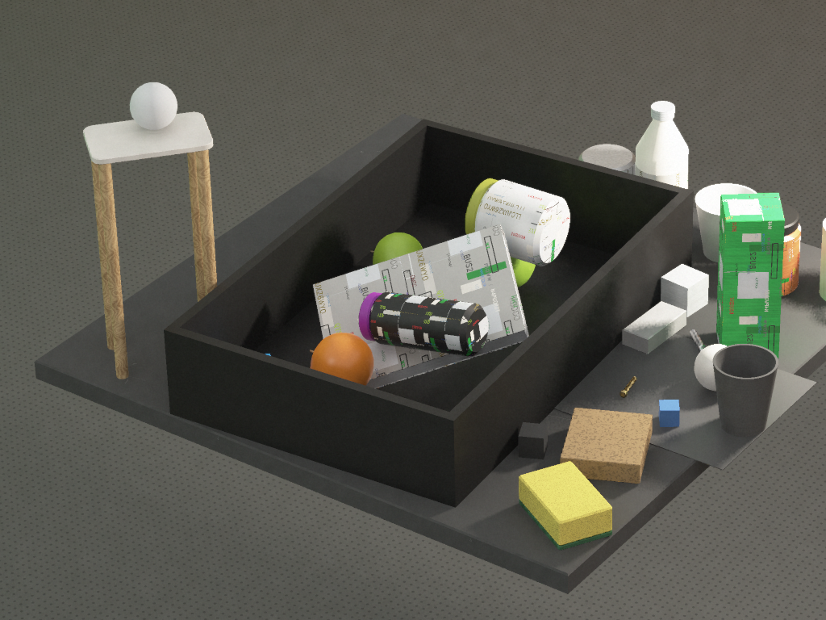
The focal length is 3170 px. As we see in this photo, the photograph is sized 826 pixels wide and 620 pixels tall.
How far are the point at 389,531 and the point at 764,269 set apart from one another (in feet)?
4.59

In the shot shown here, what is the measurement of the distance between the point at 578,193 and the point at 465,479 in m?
0.59

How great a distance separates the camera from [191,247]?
19.246 feet

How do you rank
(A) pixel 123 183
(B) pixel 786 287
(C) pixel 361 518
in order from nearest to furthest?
1. (B) pixel 786 287
2. (C) pixel 361 518
3. (A) pixel 123 183

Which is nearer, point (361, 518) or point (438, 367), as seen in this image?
point (438, 367)

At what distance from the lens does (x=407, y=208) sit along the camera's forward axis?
4.20m

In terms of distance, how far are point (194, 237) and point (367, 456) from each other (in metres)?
0.40

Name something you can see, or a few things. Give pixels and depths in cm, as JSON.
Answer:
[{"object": "block", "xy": [669, 412], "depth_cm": 376.9}, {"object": "ball", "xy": [153, 106], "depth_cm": 375.5}]

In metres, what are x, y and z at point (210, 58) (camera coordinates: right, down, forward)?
(-0.415, -0.516, 6.513)

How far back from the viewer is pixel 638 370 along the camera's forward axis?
3887 millimetres

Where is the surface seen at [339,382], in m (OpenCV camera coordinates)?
(-0.085, 0.083, 3.661)

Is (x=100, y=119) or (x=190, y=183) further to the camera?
(x=100, y=119)

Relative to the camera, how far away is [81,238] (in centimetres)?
590.3

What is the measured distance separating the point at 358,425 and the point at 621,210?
0.59 metres

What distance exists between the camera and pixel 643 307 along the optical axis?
13.048 ft

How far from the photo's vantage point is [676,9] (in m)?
6.66

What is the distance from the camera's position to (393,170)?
13.569 ft

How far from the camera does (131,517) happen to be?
16.856ft
